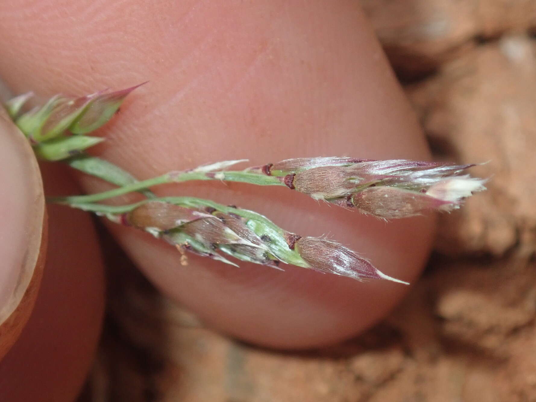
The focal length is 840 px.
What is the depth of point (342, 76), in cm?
5.2
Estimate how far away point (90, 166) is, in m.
0.051
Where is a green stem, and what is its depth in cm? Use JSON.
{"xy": [195, 203], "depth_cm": 4.5}
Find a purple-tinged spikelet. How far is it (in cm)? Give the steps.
Position in the image: (378, 183)
Opposite edges: (247, 170), (484, 189)
Apparent span = √((484 − 247)² + (189 − 170)²) = 238 px
Actual span ≈ 1.1 cm
Depth = focal length × actual span ÷ apparent span = 840 × 1.1 ÷ 238 = 3.9 cm
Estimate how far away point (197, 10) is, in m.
0.047
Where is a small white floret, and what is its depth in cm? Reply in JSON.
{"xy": [456, 188], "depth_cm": 3.7}
